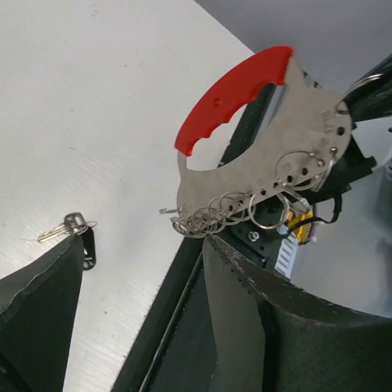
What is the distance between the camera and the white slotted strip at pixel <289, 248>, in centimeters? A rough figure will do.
53
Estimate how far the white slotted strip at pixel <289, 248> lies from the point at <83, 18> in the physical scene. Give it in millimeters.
429
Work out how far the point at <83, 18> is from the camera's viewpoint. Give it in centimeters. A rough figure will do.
46
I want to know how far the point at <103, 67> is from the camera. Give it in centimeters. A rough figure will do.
45
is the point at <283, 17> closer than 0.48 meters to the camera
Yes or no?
no
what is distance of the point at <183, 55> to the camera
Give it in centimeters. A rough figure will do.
54
